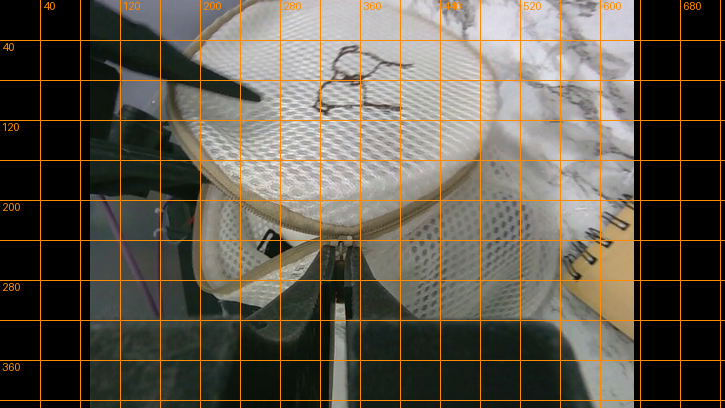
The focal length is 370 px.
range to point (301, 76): 175 mm
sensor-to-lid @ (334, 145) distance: 153 mm
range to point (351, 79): 176 mm
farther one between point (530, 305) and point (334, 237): point (530, 305)
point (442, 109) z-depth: 162 mm
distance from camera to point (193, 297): 428 mm
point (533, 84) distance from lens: 265 mm
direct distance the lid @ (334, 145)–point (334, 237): 38 mm
